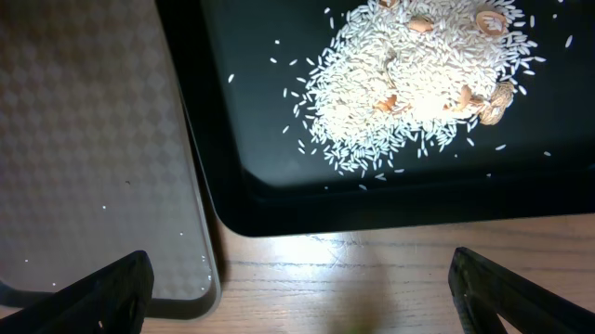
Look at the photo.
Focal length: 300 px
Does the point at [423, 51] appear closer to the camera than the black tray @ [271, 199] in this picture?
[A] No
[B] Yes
[B] Yes

